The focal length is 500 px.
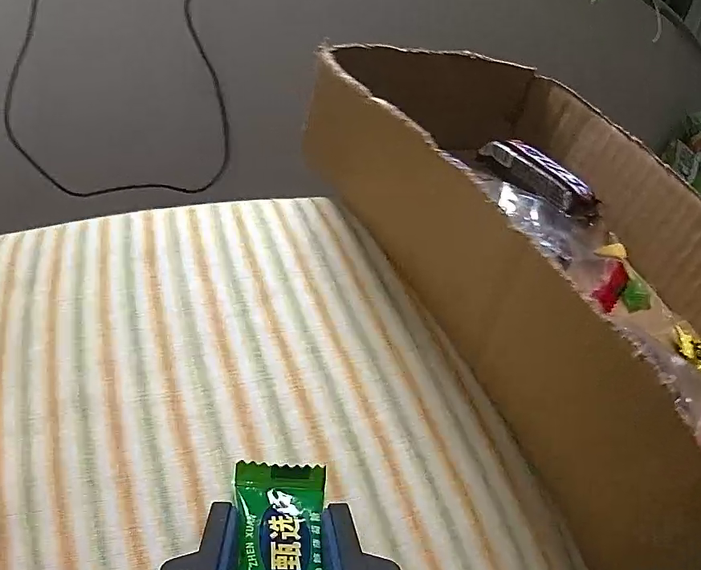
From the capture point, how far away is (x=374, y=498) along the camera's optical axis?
12.9 cm

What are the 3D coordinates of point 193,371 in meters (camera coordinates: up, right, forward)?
(-0.026, -0.048, 0.145)

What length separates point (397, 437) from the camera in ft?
0.478

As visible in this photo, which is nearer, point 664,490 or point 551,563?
point 664,490

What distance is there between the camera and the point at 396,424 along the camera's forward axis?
149mm

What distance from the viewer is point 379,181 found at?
0.193 meters

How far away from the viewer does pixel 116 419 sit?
126 mm

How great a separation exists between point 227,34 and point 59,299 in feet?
1.240

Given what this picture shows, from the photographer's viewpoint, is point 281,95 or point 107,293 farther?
point 281,95

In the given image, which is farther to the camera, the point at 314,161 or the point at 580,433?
the point at 314,161

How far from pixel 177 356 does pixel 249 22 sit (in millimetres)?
405

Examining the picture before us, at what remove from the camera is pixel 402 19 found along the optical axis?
485 mm

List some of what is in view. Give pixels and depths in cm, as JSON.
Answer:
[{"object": "box", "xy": [523, 372], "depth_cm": 14.7}, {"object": "striped cloth", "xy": [129, 340], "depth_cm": 14.7}]

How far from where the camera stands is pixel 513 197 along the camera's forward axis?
0.202m

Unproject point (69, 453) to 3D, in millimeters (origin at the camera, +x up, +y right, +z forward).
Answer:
(-44, -77, 114)

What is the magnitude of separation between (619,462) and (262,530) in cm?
9.8

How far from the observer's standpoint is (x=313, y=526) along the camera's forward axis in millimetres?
110

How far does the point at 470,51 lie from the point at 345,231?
442 millimetres
